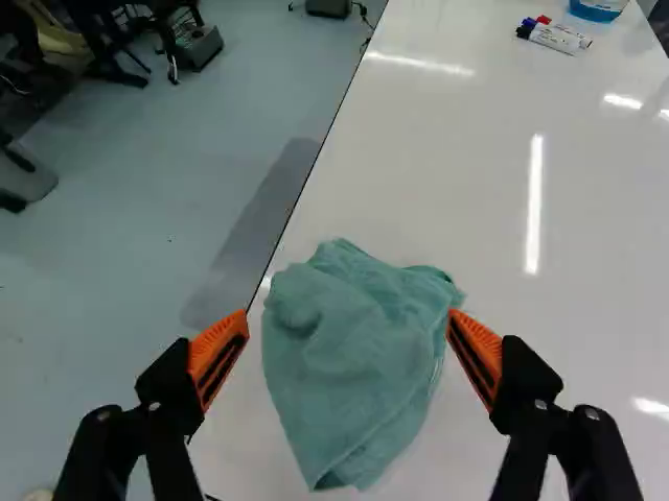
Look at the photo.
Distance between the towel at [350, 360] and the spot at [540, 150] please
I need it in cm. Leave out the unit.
41.0
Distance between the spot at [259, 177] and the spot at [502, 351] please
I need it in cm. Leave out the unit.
142.7
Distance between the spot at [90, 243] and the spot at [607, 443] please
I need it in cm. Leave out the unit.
176.2
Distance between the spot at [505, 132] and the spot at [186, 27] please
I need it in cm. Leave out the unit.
241.0
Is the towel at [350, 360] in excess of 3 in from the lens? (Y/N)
Y
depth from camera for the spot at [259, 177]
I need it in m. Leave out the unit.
1.355
